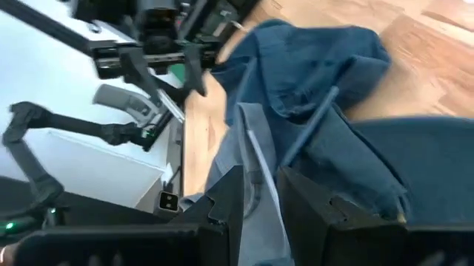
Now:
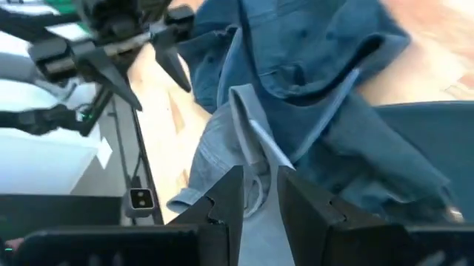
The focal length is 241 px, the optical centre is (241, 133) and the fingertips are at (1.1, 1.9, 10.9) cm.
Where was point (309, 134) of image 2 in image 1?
[294, 145]
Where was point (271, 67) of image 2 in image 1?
[280, 91]
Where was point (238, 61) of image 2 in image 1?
[253, 85]
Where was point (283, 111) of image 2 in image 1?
[286, 129]
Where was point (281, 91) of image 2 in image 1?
[285, 111]
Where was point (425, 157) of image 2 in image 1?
[388, 167]
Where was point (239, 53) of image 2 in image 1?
[254, 78]
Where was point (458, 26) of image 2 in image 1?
[442, 53]
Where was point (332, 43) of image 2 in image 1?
[329, 69]
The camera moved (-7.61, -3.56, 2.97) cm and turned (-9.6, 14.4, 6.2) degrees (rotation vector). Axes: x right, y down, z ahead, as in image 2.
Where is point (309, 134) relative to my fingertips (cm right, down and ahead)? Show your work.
Same point in image 1: (294, 145)
Lens distortion: small
With the camera's turn undone = (294, 145) rotated by (9.6, -14.4, -6.2) degrees = (232, 102)
Parallax in x = 232 - 309 = -77 px
Pixels from centre = 232 - 241 = -9 px
Depth = (focal length * move right - pixels from centre * move ahead) / parallax = (241 * (-7.61) - (-9) * 2.97) / (-77) = (-1834.01 - (-26.73)) / (-77) = -1807.28 / (-77) = 23.5 cm
Right of the camera = (x - centre x) * depth / focal length = (309 - 241) * 23.5 / 241 = 6.6 cm
Down from the camera = (y - centre y) * depth / focal length = (134 - 133) * 23.5 / 241 = 0.1 cm
From the fingertips = (right, down, depth) - fingertips = (6.6, 0.1, 23.5) - (1.1, 1.9, 10.9) = (5.5, -1.8, 12.6) cm
Would the fingertips close on that exact spot? no
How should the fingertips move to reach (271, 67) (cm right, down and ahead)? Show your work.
Same point in image 1: (280, 91)
Lens distortion: small
With the camera's turn undone = (280, 91) rotated by (9.6, -14.4, -6.2) degrees = (212, 47)
Parallax in x = 212 - 271 = -59 px
Pixels from centre = 212 - 241 = -29 px
Depth = (focal length * move right - pixels from centre * move ahead) / parallax = (241 * (-7.61) - (-29) * 2.97) / (-59) = (-1834.01 - (-86.13)) / (-59) = -1747.88 / (-59) = 29.6 cm
Right of the camera = (x - centre x) * depth / focal length = (271 - 241) * 29.6 / 241 = 3.7 cm
Down from the camera = (y - centre y) * depth / focal length = (67 - 133) * 29.6 / 241 = -8.1 cm
From the fingertips = (right, down, depth) - fingertips = (3.7, -8.1, 29.6) - (1.1, 1.9, 10.9) = (2.6, -10.0, 18.7) cm
Would the fingertips close on that exact spot? no
